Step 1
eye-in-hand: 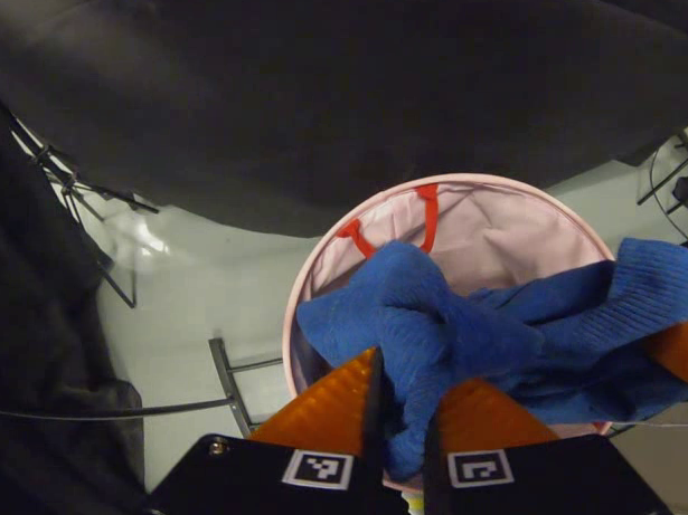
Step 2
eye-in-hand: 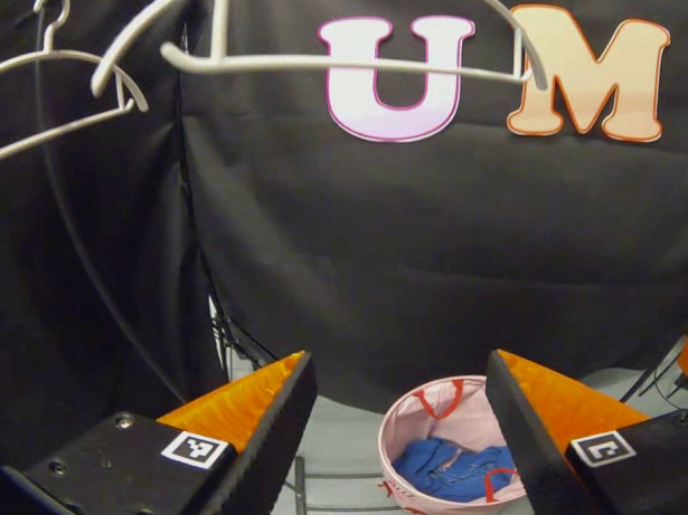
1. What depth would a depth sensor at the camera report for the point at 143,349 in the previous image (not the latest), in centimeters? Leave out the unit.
68.4
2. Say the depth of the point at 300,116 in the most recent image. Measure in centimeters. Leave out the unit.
62.0
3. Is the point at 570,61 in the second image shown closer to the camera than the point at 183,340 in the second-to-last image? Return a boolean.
True
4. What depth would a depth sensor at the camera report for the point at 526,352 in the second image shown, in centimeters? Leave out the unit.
80.5
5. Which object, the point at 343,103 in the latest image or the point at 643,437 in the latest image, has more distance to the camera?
point at 343,103 in the latest image
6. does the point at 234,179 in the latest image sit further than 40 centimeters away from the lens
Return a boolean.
True
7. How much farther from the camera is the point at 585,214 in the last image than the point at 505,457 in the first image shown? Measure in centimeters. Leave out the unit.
49.8
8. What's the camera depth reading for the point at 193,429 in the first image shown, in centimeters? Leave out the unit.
63.2
